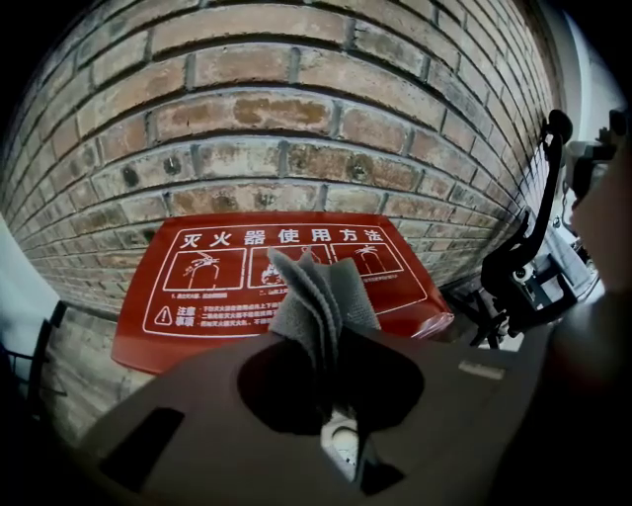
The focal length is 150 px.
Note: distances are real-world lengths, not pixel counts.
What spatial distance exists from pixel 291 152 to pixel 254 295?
17.8 centimetres

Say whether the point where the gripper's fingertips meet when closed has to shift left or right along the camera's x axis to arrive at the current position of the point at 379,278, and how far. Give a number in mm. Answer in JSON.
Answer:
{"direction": "right", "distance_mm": 57}

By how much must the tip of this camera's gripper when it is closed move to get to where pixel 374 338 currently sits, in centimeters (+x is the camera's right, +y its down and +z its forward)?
(2.0, -1.0, -4.4)

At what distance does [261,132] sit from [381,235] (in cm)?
21.2

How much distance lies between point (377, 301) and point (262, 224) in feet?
0.52

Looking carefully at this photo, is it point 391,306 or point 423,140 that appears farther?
point 423,140

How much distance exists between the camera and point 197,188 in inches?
6.65

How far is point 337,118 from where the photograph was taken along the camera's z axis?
15.1 centimetres

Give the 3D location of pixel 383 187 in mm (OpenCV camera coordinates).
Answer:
(112, -112, 237)

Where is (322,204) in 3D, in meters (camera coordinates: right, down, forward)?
(0.005, -0.077, 0.237)

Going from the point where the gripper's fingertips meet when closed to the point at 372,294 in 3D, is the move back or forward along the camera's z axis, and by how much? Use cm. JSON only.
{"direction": "forward", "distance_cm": 2.8}

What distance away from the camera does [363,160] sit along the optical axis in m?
0.20

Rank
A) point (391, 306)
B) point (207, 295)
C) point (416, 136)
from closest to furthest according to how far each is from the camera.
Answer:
point (207, 295) < point (391, 306) < point (416, 136)

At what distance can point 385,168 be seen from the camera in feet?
0.69

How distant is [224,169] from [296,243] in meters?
0.14

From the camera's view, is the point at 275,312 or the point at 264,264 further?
the point at 264,264

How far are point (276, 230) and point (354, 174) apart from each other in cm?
14.5

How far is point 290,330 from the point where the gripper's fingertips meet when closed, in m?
0.04

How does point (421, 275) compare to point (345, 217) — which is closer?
point (421, 275)

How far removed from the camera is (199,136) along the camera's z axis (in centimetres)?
12.7

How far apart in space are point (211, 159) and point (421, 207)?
38.9 centimetres

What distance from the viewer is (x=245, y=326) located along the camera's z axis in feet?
0.33

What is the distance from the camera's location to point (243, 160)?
165 mm

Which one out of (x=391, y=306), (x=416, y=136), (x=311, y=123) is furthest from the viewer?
(x=416, y=136)

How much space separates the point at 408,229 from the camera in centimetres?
32.7

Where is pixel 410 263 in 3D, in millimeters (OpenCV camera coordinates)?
(119, 16, 177)

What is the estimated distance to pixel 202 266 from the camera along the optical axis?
0.13m
